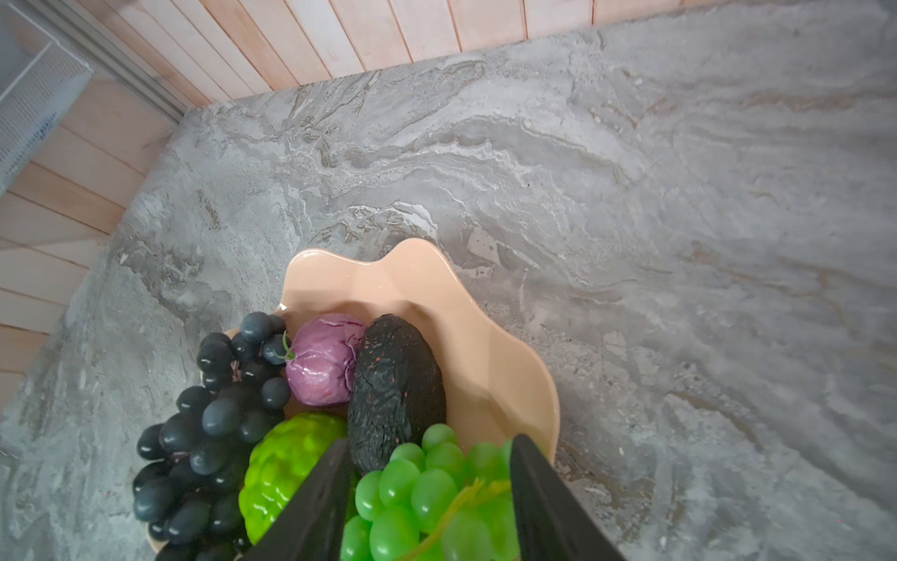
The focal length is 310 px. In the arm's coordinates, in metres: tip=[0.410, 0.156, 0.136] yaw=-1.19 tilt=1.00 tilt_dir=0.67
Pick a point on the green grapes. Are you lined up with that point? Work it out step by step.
Green grapes: at (412, 490)
Where the gripper would land if it went straight down: (468, 450)
Error right in the image ≈ -0.020 m
Error up in the image ≈ -0.012 m
Image right, in the arm's axes = (cos(yaw), sin(yaw)) = (cos(-1.19), sin(-1.19)) = (0.372, -0.928)
Image up, in the arm's axes = (-sin(yaw), cos(yaw)) = (0.928, 0.372)
Move = error right × image right + error up × image up = -0.020 × (0.372, -0.928) + (-0.012) × (0.928, 0.372) = (-0.019, 0.014) m
New position = tip + move = (0.410, 0.156) + (-0.019, 0.014) = (0.391, 0.170) m
Distance to move = √((-0.019)² + 0.014²) = 0.024 m
Lined up (within 0.02 m)? 0.024 ≥ 0.02, so no
